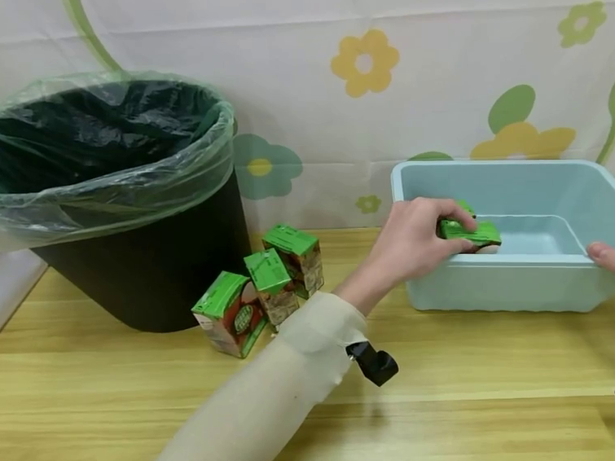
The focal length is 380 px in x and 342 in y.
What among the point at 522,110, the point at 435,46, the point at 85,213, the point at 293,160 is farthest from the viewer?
the point at 293,160

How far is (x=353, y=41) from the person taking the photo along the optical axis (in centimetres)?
42.9

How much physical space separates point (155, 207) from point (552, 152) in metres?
0.53

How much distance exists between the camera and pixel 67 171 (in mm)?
531

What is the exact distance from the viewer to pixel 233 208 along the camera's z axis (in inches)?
18.75

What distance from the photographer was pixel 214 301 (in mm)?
419

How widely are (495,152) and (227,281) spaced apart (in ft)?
1.37

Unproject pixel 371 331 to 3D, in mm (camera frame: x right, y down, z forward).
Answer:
(84, 148, 488)

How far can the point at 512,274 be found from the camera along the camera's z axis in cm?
41.7

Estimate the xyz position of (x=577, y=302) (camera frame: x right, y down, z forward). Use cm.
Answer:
(34.8, 10.3, 45.5)

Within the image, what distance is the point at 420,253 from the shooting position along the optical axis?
33.7 centimetres

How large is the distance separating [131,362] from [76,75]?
390 millimetres

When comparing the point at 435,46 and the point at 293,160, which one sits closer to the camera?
the point at 435,46

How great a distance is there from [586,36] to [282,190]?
0.45 metres

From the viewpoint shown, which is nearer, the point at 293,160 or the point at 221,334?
the point at 221,334

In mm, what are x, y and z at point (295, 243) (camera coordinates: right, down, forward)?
(-14, 19, 484)

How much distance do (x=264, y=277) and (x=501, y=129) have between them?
1.261 ft

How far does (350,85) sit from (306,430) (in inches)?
17.63

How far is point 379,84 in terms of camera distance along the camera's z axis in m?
0.47

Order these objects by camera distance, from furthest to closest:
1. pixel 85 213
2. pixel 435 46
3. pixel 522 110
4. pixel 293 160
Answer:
pixel 293 160, pixel 522 110, pixel 435 46, pixel 85 213

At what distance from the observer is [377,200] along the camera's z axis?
616mm

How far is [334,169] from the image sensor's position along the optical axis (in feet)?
1.88

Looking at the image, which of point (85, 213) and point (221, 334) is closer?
point (85, 213)
